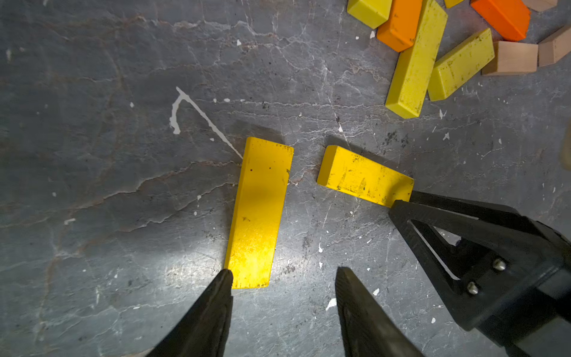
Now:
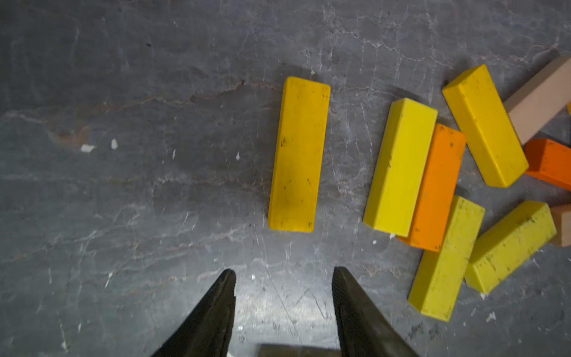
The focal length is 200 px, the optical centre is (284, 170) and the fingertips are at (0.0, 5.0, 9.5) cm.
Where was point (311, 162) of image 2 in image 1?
out of view
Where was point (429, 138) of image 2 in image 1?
out of view
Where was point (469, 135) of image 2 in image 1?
out of view
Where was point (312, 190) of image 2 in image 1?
out of view
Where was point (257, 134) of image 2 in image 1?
out of view
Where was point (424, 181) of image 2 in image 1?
out of view
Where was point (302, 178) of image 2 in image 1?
out of view
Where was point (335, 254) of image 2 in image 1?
[322, 41]
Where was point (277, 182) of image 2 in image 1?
out of view
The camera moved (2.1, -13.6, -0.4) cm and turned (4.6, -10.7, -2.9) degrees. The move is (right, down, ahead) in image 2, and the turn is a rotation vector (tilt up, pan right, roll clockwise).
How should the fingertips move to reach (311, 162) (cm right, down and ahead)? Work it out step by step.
Same point in image 1: out of view, so can't triangulate
Estimated depth ≈ 12.9 cm
Right of the camera = (x - centre x) * depth / focal length = (311 - 284) * 12.9 / 200 = 1.7 cm
Down from the camera = (y - centre y) * depth / focal length = (162 - 170) * 12.9 / 200 = -0.5 cm
From the fingertips = (right, down, depth) - fingertips = (1.7, -0.5, 12.9) - (0.0, 5.0, 9.5) = (1.7, -5.5, 3.4) cm
Is that point where the fingertips would close? no
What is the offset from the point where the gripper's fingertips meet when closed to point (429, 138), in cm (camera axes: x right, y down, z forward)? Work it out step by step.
Same point in image 1: out of view, so can't triangulate
Estimated depth ≈ 14.4 cm
Right of the camera = (x - centre x) * depth / focal length = (429 - 284) * 14.4 / 200 = 10.4 cm
Down from the camera = (y - centre y) * depth / focal length = (138 - 170) * 14.4 / 200 = -2.3 cm
From the fingertips = (right, down, depth) - fingertips = (10.4, -2.3, 14.4) - (0.0, 5.0, 9.5) = (10.4, -7.3, 4.9) cm
Is that point where the fingertips would close? no
